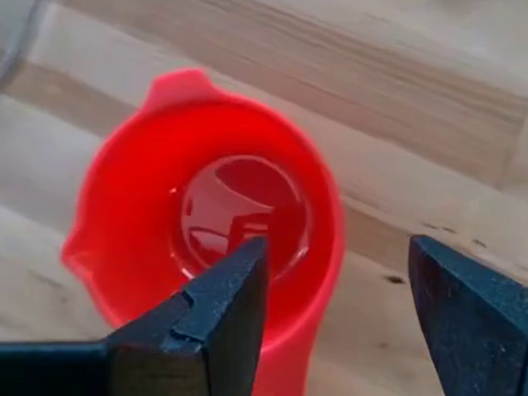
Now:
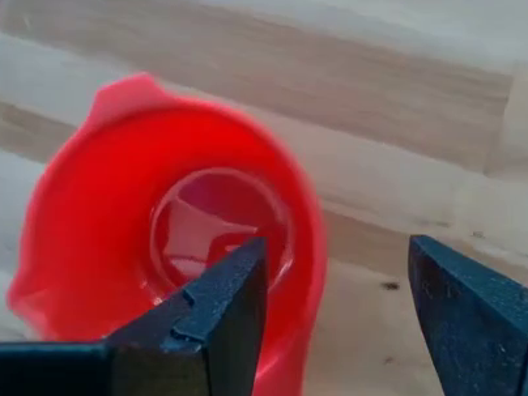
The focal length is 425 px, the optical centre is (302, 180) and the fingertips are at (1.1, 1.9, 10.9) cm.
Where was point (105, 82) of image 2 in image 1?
[159, 70]
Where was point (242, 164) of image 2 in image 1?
[272, 154]
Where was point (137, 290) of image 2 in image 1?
[168, 259]
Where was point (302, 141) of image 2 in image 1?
[331, 140]
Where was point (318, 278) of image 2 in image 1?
[333, 266]
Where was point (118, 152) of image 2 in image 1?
[164, 134]
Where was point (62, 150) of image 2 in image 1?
[117, 129]
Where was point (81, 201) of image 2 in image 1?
[129, 175]
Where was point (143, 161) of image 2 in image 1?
[185, 143]
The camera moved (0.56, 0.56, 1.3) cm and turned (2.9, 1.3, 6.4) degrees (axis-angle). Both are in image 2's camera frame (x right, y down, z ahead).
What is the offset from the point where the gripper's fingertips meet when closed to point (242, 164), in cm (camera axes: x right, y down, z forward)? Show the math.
Match in image 1: (272, 154)
Lens distortion: small
With the camera's turn undone = (272, 154) rotated by (-2.9, -1.3, -6.4) degrees = (261, 180)
Parallax in x = 261 - 242 = 19 px
Pixels from centre = 261 - 302 = -41 px
Depth = (focal length * move right - pixels from centre * move ahead) / parallax = (425 * 0.56 - (-41) * 1.3) / 19 = (238 - (-53.3)) / 19 = 291.3 / 19 = 15.3 cm
Right of the camera = (x - centre x) * depth / focal length = (242 - 302) * 15.3 / 425 = -2.2 cm
Down from the camera = (y - centre y) * depth / focal length = (164 - 180) * 15.3 / 425 = -0.6 cm
Offset = (right, down, depth) - fingertips = (-2.2, -0.6, 15.3) - (1.1, 1.9, 10.9) = (-3.3, -2.5, 4.4) cm
Between the fingers? no
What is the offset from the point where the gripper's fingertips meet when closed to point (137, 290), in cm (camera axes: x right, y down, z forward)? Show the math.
Match in image 1: (168, 259)
Lens distortion: small
With the camera's turn undone = (168, 259) rotated by (-2.9, -1.3, -6.4) degrees = (167, 297)
Parallax in x = 167 - 137 = 30 px
Pixels from centre = 167 - 302 = -135 px
Depth = (focal length * move right - pixels from centre * move ahead) / parallax = (425 * 0.56 - (-135) * 1.3) / 30 = (238 - (-175.5)) / 30 = 413.5 / 30 = 13.8 cm
Right of the camera = (x - centre x) * depth / focal length = (137 - 302) * 13.8 / 425 = -5.4 cm
Down from the camera = (y - centre y) * depth / focal length = (290 - 180) * 13.8 / 425 = 3.6 cm
Offset = (right, down, depth) - fingertips = (-5.4, 3.6, 13.8) - (1.1, 1.9, 10.9) = (-6.5, 1.7, 2.9) cm
Between the fingers? no
